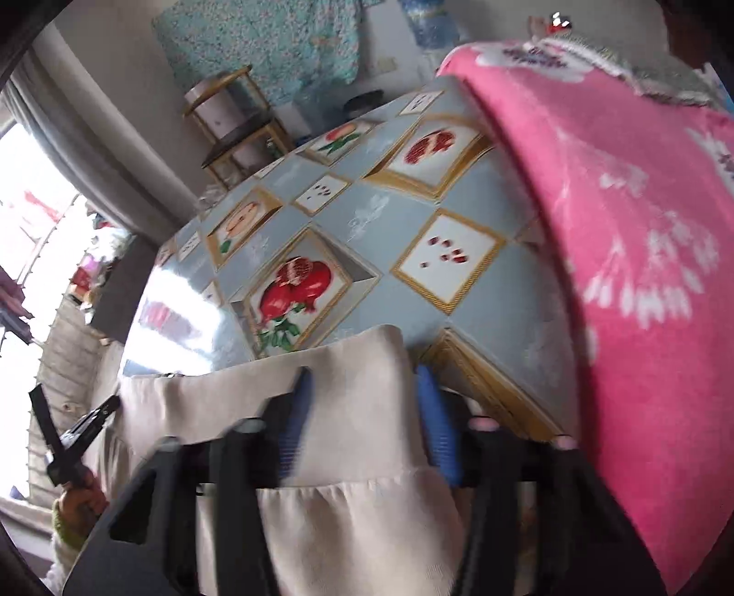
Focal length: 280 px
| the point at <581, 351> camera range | 5.4 inches |
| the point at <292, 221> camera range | 12.8 inches |
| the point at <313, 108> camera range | 53.4 inches |
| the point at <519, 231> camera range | 6.8 inches |
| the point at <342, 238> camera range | 10.7 inches |
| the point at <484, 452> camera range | 2.5 inches |
